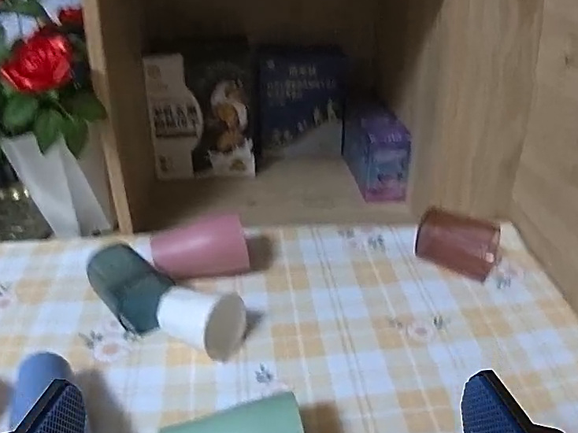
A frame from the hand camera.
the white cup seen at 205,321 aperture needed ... 2.0 inches
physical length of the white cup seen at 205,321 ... 3.4 inches
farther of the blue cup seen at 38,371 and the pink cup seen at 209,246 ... the pink cup
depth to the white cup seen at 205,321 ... 16.8 inches
